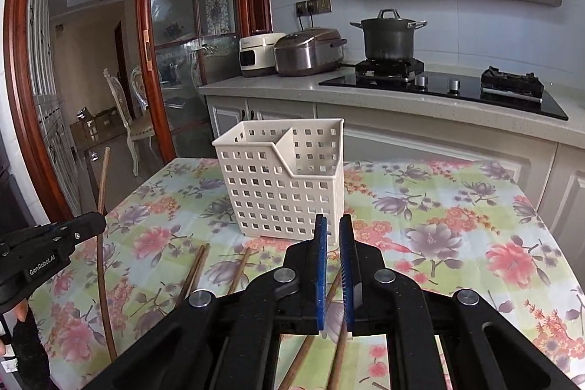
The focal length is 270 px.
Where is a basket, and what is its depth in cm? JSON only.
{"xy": [283, 171], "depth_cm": 30.3}
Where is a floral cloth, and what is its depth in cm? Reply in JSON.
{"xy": [454, 224], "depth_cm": 35.9}
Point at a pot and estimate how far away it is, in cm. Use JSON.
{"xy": [389, 38], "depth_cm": 85.9}
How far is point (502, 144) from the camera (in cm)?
57.1
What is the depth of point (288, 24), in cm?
152.1
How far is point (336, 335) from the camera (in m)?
0.223
